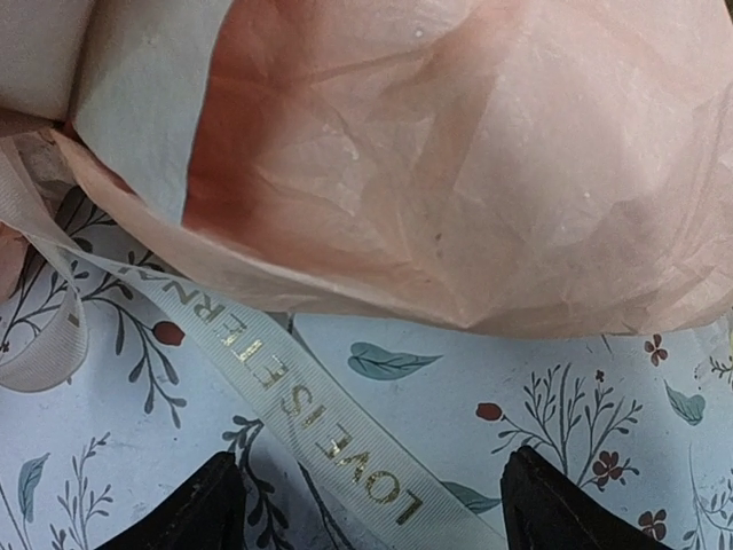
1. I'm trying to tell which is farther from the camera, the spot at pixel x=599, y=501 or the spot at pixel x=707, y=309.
The spot at pixel x=599, y=501
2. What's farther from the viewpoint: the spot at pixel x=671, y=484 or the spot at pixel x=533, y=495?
The spot at pixel x=671, y=484
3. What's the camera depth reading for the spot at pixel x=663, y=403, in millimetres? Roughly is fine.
111 mm
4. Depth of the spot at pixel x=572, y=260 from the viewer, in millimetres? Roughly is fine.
56 mm
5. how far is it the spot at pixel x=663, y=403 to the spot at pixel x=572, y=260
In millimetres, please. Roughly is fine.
108 mm
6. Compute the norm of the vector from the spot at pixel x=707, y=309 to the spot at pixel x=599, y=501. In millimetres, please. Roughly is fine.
72 mm
